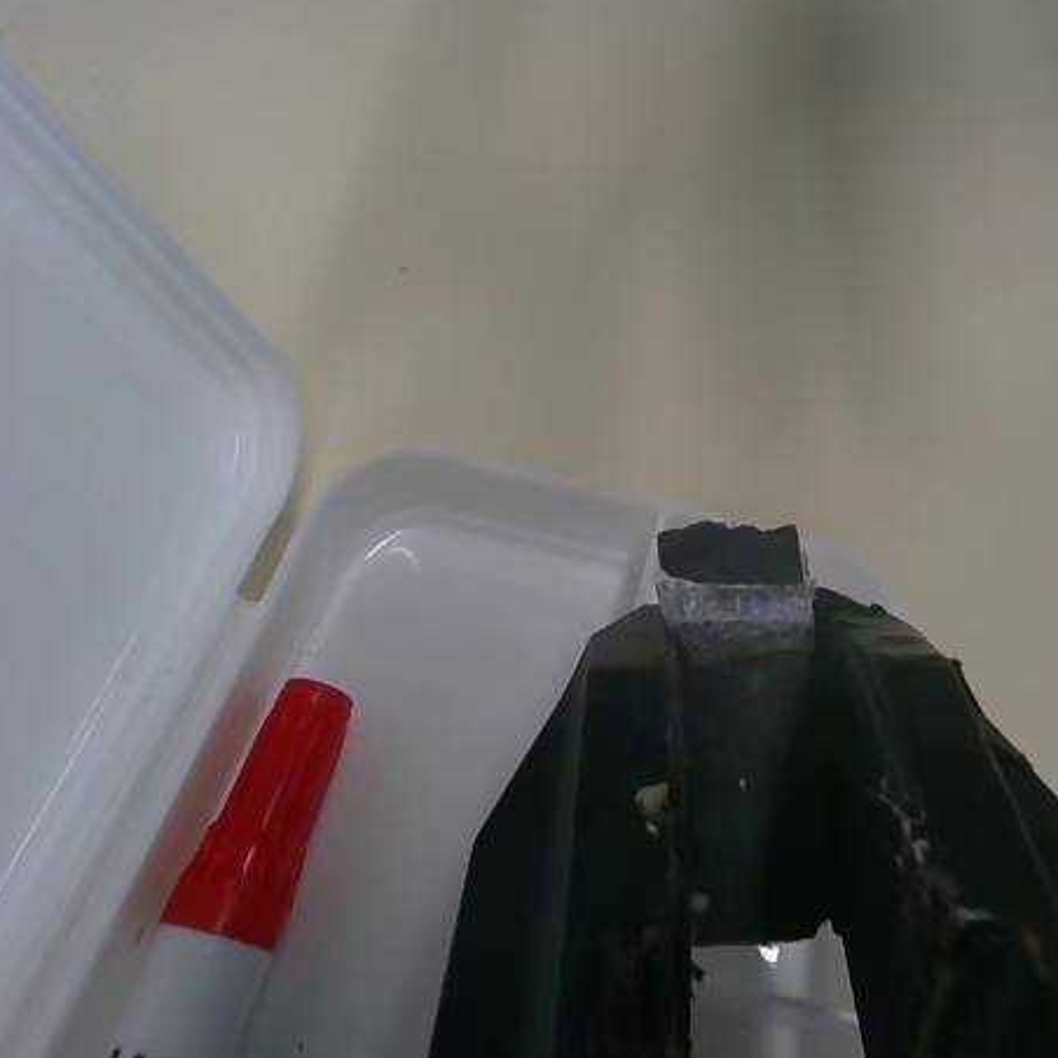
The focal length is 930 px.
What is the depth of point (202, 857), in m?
0.114
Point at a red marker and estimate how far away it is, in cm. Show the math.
Pixel: (225, 916)
Edge pixels: (177, 884), (281, 926)
Apparent span = √((281 − 177)² + (926 − 884)²) = 112 px
Actual span ≈ 1.4 cm
Distance from the camera = focal length × actual span / apparent span = 930 × 1.4 / 112 = 11.6 cm
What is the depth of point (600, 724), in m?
0.070
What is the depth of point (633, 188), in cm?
20.2
